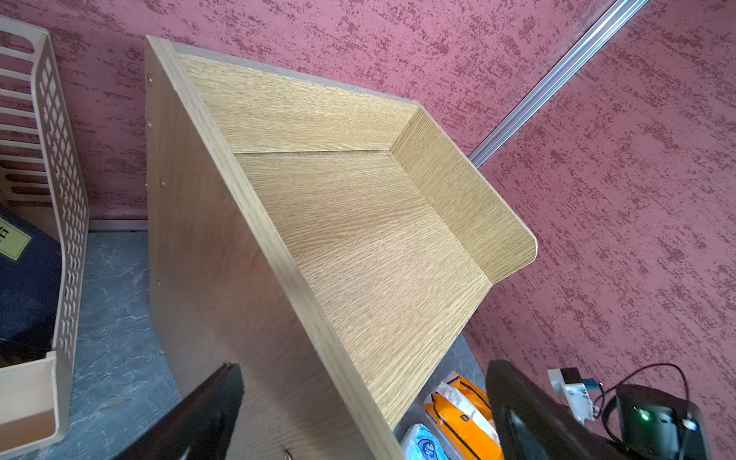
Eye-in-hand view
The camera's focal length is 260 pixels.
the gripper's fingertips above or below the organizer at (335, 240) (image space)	below
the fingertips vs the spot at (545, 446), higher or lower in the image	higher
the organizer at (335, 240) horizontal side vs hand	left
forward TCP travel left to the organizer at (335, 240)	15 cm
